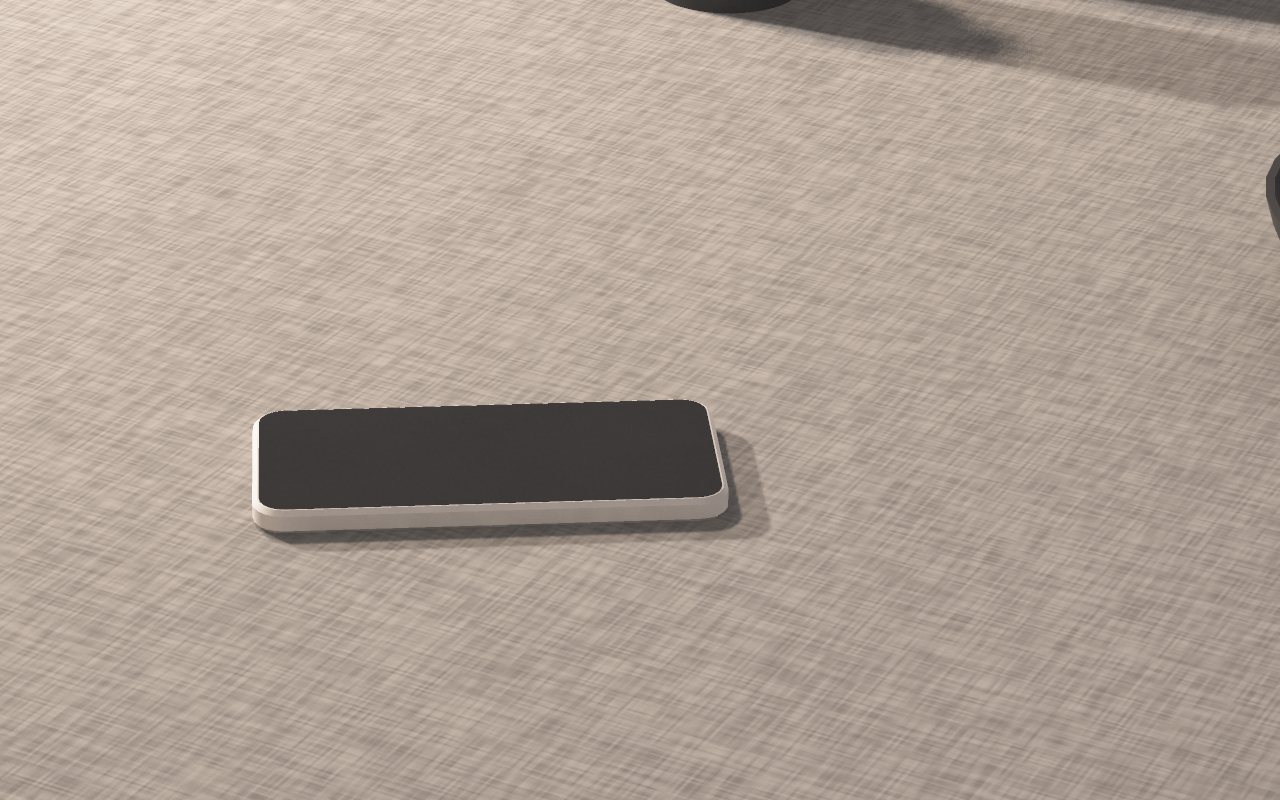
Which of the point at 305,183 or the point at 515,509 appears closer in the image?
the point at 515,509

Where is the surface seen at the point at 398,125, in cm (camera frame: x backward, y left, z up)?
(-153.7, 9.1, 10.4)

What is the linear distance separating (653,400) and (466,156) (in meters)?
0.228

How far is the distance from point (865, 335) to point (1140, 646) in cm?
22.0

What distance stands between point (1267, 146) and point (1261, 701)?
1.345 feet

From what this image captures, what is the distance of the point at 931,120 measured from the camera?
1546mm

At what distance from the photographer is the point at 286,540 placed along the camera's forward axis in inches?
48.96

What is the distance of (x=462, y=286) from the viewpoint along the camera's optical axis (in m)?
1.409

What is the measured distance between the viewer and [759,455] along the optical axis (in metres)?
1.297

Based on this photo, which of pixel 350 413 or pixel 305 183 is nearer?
pixel 350 413

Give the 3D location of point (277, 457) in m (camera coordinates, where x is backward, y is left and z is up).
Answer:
(-1.275, 0.113, -0.018)

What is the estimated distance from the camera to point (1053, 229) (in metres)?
1.457

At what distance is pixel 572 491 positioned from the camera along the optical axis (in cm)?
125.6

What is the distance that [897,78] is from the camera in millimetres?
1584

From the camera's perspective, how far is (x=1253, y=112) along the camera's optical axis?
1.556 meters

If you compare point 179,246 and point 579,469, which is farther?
point 179,246

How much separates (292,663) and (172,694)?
0.037 metres

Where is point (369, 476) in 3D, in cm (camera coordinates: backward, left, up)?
(-126.4, 8.4, -2.4)

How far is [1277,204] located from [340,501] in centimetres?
33.4

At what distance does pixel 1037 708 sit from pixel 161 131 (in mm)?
509

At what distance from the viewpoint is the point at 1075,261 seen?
1.432 metres
